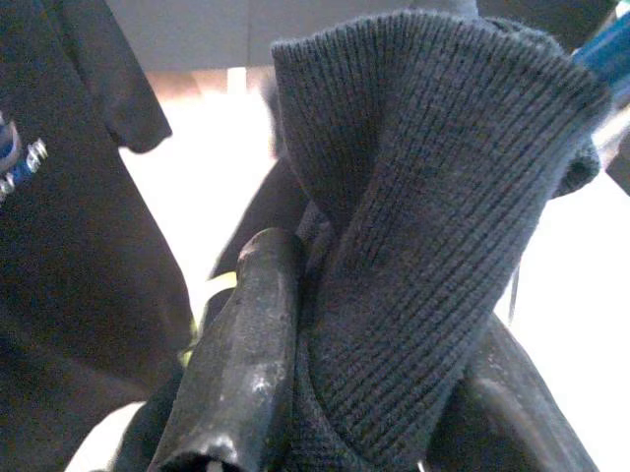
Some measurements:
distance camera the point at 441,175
0.056 m
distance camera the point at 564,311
0.909 m
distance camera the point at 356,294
0.063 m
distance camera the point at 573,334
0.878 m
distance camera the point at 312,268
0.081 m
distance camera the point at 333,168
0.071 m
